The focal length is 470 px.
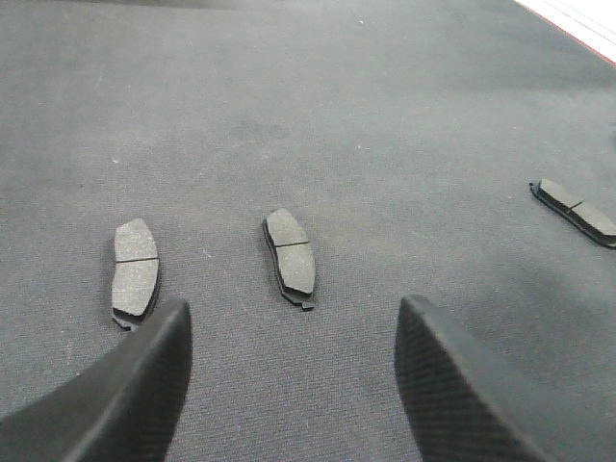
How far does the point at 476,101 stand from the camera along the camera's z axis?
2.326 feet

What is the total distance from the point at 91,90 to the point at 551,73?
744 millimetres

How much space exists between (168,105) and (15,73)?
194mm

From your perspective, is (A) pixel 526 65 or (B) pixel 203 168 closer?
(B) pixel 203 168

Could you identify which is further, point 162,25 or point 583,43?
point 583,43

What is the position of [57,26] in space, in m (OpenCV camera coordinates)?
(-0.350, -0.270, 0.703)

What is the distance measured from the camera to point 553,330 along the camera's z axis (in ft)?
1.335

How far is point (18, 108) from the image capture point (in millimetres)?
536

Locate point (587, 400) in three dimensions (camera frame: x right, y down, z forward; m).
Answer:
(0.222, 0.145, 0.362)

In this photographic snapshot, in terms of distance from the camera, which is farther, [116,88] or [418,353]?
[116,88]

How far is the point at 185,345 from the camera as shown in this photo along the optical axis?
0.379 feet

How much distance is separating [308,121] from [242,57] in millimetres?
188

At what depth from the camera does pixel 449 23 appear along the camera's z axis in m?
0.954

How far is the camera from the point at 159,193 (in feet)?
1.521

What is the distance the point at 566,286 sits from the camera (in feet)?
1.468

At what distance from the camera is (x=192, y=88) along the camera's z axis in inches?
24.52

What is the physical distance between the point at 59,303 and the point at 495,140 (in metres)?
0.543

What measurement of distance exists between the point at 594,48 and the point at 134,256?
99.8cm

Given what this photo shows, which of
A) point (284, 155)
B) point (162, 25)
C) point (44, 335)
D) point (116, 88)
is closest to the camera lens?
point (44, 335)

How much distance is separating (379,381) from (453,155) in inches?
13.20

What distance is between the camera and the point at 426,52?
828 millimetres

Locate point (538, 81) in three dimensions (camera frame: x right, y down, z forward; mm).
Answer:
(405, -215, 799)

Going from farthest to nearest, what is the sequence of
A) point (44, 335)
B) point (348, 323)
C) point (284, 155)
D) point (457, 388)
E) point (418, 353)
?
point (284, 155) → point (348, 323) → point (44, 335) → point (418, 353) → point (457, 388)
